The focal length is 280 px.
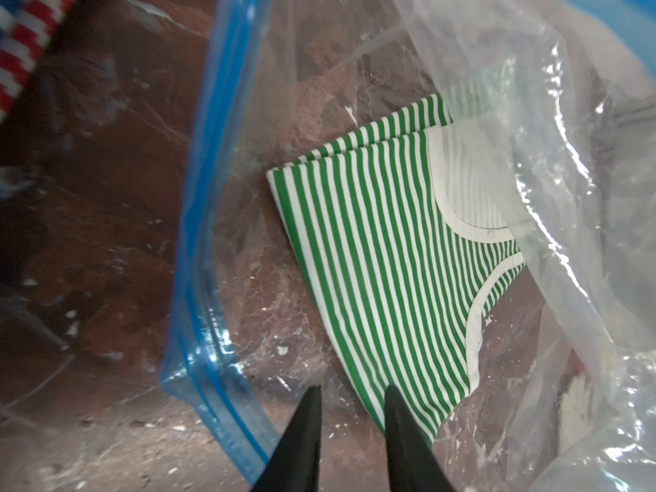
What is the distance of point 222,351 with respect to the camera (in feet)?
0.455

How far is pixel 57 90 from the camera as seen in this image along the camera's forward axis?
108 mm

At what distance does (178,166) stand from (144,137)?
0.050 ft

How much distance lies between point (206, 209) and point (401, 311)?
0.440ft

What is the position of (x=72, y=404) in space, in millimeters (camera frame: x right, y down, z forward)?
(-95, 56, 113)

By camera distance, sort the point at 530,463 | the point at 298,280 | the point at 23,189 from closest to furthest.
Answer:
the point at 23,189 < the point at 298,280 < the point at 530,463

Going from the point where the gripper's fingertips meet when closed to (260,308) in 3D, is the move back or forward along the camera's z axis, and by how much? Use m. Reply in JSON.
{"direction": "forward", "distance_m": 0.052}

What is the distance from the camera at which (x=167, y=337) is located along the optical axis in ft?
0.419

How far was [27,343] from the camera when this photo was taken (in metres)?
0.107

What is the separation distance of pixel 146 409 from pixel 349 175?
0.471ft

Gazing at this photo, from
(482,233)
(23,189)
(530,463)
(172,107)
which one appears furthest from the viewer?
(530,463)

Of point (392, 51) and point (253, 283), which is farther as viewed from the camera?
point (392, 51)

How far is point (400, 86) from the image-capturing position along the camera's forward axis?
189 millimetres

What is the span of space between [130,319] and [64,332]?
19 millimetres

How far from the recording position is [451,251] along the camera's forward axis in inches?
8.37

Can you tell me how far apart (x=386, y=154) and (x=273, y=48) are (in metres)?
0.083

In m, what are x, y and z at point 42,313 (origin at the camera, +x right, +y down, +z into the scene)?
(-0.101, 0.023, 0.108)

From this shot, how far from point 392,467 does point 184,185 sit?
12.9 centimetres

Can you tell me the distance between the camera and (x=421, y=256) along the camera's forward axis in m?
0.196

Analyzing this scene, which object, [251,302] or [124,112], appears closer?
[124,112]

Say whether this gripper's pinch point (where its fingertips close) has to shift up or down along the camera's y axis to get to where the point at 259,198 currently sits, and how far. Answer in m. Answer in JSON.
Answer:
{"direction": "up", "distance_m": 0.073}

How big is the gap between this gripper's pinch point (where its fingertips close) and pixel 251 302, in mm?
72

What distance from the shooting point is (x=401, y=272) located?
7.37 inches

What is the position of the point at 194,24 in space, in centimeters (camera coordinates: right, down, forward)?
(-5.9, -9.3, 12.9)

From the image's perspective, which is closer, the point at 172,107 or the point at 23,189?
the point at 23,189

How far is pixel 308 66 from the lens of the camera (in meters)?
0.156

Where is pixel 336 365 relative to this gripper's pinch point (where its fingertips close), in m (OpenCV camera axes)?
(-0.002, 0.020, 0.077)
